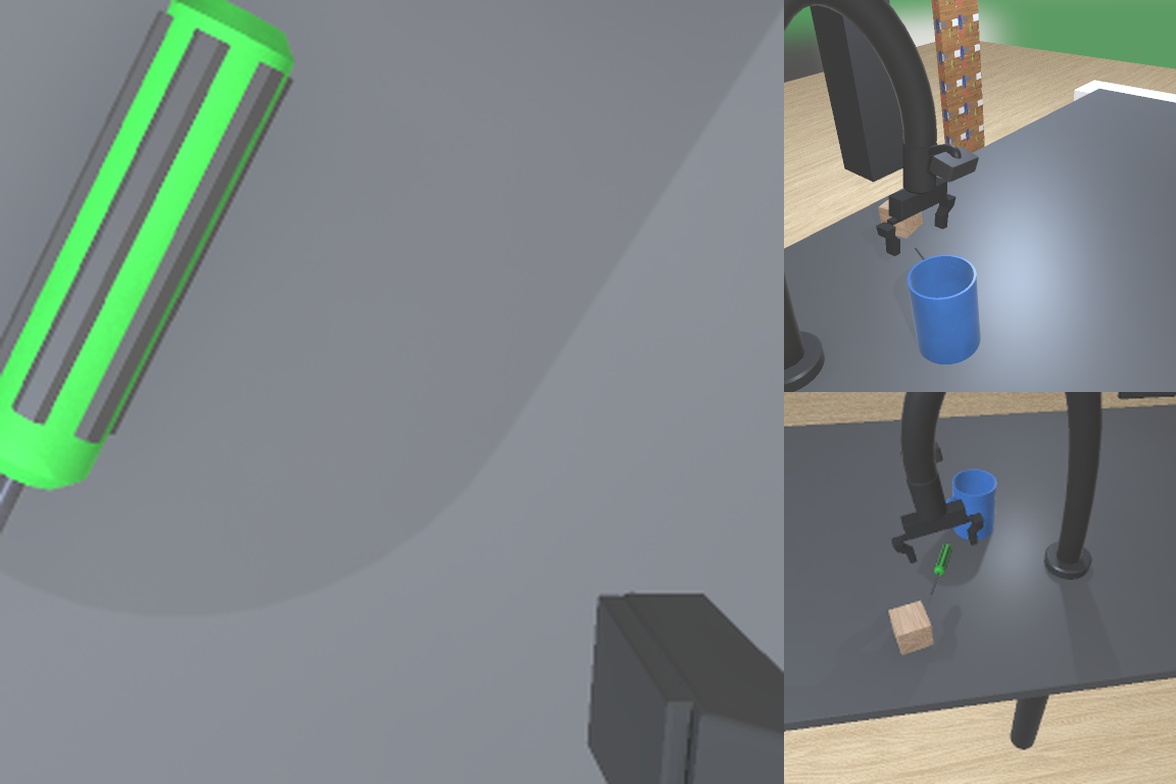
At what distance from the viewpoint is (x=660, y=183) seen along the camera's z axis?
0.22 metres

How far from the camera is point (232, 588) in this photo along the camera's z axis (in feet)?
0.72

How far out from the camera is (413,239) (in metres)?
0.21

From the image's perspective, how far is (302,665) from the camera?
226 mm

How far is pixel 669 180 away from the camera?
8.55 inches

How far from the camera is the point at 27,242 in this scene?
7.59 inches

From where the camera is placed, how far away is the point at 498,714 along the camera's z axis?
239mm
